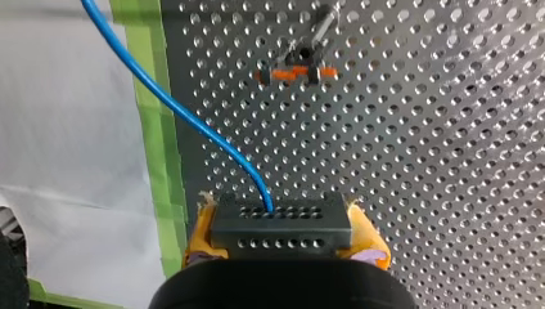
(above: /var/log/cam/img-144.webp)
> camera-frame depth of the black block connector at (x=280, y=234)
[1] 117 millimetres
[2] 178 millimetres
1
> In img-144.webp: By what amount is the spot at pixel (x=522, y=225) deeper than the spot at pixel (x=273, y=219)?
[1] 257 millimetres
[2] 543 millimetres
1
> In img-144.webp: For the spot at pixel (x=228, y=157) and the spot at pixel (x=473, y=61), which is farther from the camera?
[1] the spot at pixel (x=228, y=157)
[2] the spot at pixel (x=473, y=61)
1
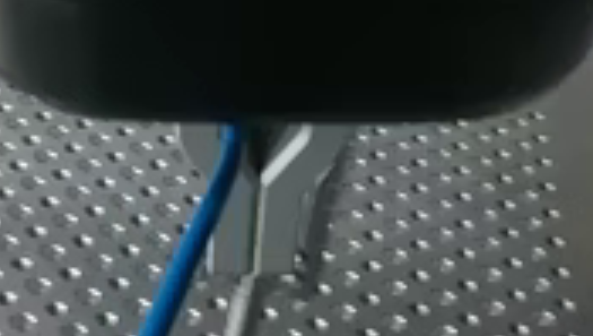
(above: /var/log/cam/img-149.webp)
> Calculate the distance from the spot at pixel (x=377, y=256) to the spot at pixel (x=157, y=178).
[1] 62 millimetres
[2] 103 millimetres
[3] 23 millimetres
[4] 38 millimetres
2
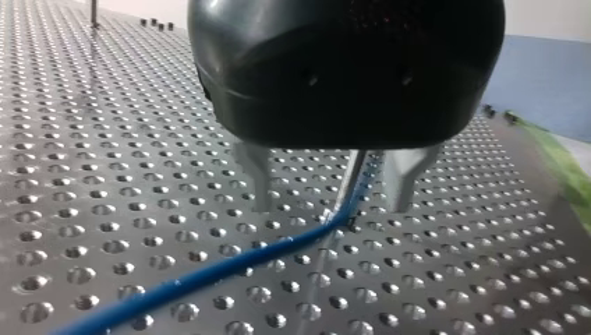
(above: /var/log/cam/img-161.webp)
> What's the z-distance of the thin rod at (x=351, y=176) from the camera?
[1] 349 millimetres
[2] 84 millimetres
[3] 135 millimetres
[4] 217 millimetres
4
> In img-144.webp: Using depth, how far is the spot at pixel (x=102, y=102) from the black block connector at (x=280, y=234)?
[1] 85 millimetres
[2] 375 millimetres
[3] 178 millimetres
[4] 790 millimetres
2
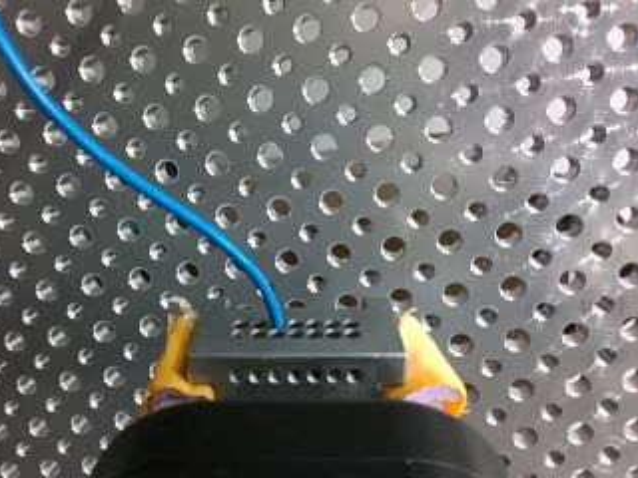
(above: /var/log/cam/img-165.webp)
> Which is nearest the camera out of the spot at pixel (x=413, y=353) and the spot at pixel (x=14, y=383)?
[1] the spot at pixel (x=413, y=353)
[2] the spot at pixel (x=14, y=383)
1
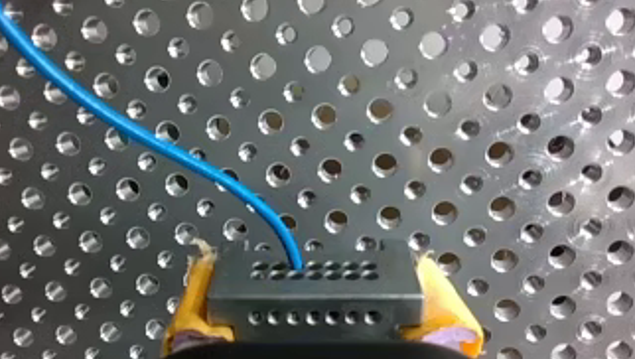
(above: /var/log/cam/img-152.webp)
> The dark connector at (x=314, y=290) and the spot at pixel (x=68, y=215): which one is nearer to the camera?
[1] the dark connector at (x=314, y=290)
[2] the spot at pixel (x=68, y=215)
1
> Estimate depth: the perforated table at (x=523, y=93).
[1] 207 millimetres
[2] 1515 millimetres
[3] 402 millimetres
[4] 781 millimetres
1
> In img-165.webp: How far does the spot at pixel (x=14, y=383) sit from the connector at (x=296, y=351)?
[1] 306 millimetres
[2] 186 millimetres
2
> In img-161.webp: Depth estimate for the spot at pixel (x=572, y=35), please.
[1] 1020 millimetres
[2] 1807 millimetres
1
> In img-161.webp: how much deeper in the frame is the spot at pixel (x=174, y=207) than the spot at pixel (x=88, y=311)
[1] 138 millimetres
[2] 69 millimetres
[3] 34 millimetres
2
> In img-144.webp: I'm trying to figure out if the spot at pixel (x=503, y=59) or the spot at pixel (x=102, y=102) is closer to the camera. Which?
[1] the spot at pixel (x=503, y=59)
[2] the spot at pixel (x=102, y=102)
1
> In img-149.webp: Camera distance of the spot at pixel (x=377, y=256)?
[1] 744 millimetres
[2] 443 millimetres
2
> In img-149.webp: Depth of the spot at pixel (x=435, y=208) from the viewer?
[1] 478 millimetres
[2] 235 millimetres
1
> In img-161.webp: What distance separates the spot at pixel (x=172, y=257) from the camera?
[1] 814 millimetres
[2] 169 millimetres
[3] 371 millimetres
2
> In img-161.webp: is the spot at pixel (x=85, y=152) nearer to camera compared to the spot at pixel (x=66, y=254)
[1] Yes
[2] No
2
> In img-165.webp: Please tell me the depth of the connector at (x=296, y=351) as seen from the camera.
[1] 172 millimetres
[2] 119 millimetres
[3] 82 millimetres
2
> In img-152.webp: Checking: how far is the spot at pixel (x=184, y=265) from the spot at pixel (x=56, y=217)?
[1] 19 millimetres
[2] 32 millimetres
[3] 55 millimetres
3
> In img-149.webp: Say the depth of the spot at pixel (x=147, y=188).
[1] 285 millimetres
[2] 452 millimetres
2
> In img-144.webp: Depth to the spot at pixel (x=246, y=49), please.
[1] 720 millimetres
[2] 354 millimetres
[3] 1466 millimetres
2
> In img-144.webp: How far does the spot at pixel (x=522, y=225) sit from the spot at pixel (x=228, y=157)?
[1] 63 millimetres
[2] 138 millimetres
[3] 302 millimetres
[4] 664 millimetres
3
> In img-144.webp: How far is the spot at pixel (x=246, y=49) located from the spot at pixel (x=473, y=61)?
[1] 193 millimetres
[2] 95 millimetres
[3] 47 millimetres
1
